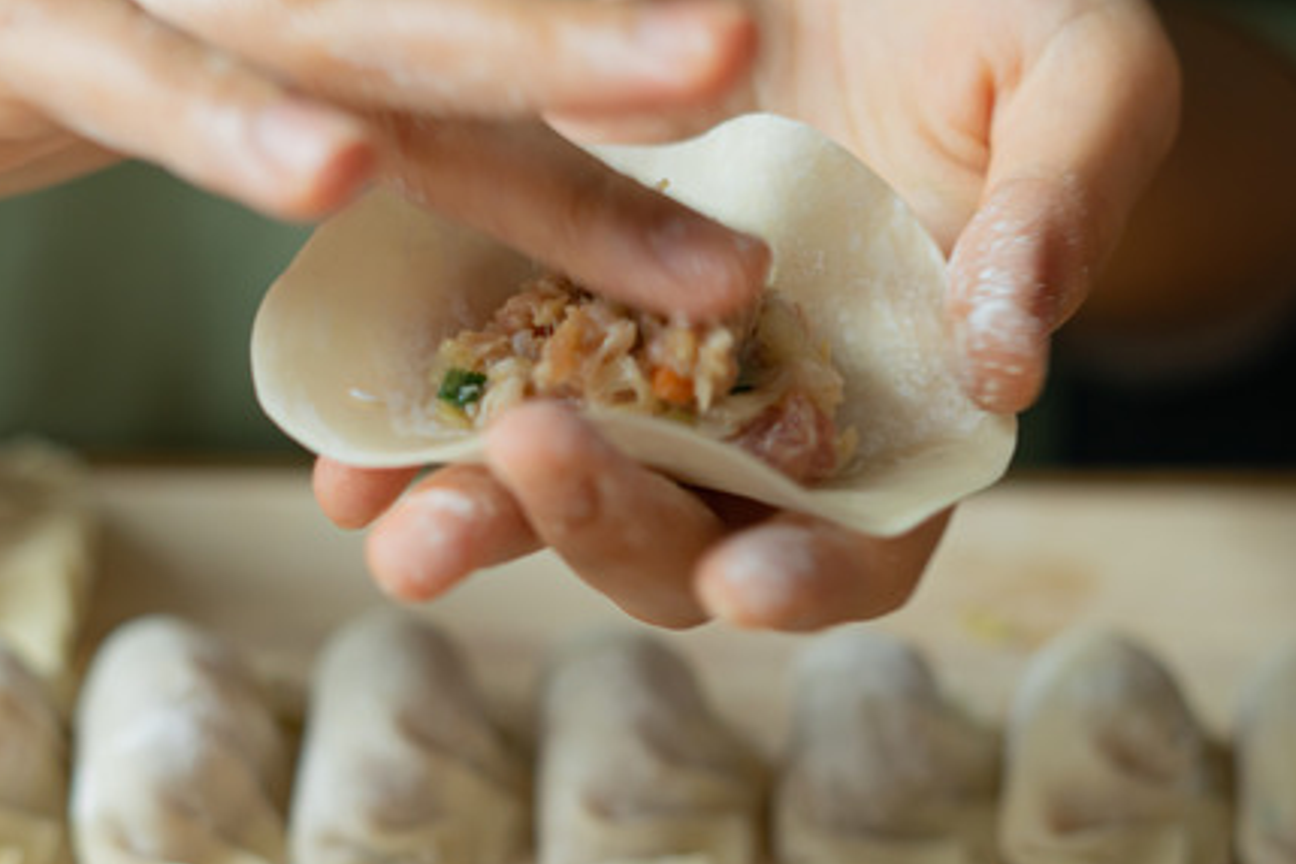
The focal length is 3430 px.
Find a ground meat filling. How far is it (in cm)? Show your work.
Position in the image: (654, 373)
Endpoints: (442, 342), (841, 400)
Apparent size = sqrt((841 - 442)**2 + (400 - 342)**2) = 403 px
Physical size ~ 5.0 cm
Distance = focal length * physical size / apparent size = 3430 * 5.0 / 403 = 42.6 cm
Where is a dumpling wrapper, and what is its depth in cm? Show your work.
Position in the image: (732, 176)
Endpoints: (255, 321), (956, 345)
Apparent size = sqrt((956 - 255)**2 + (345 - 321)**2) = 701 px
Physical size ~ 9.1 cm
Distance = focal length * physical size / apparent size = 3430 * 9.1 / 701 = 44.5 cm
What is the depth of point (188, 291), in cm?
61.2
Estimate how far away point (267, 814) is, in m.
0.510
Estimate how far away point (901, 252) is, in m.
0.453
